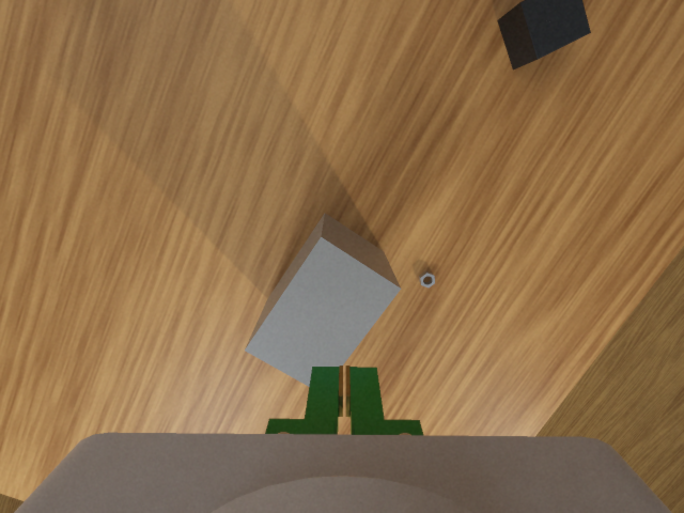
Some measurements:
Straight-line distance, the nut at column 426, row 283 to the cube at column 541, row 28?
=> 158 mm.
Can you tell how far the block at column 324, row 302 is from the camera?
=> 190 mm.
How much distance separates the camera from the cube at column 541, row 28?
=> 193 mm.
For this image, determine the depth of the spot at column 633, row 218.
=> 252 mm.
